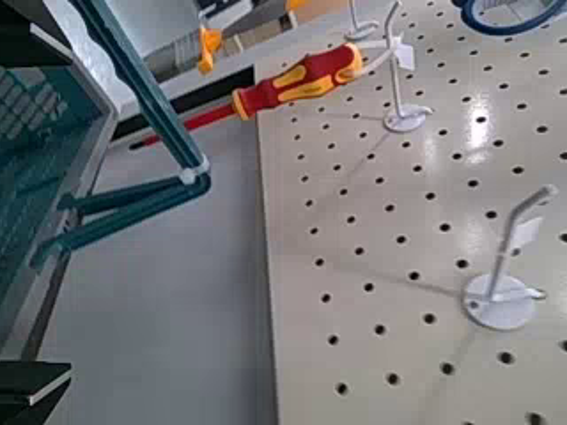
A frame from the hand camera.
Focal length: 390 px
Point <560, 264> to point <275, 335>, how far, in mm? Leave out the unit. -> 171
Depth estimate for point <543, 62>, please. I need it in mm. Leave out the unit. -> 317
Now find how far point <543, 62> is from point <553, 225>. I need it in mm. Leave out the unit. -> 160
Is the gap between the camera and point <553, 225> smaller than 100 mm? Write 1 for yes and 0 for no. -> 0
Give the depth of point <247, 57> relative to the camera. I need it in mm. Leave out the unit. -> 535
